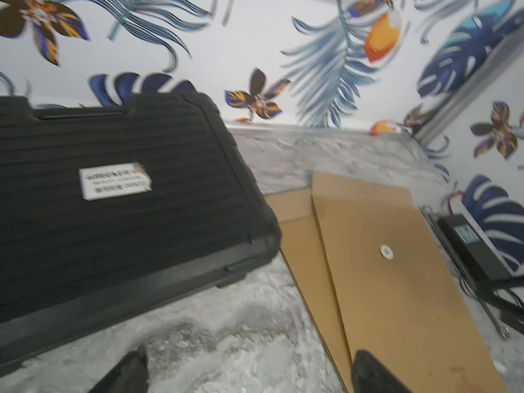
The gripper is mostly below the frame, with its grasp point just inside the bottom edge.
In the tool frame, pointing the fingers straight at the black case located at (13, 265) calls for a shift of 0.19 m to the left and 0.04 m down.
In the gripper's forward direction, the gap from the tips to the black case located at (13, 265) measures 0.11 m.
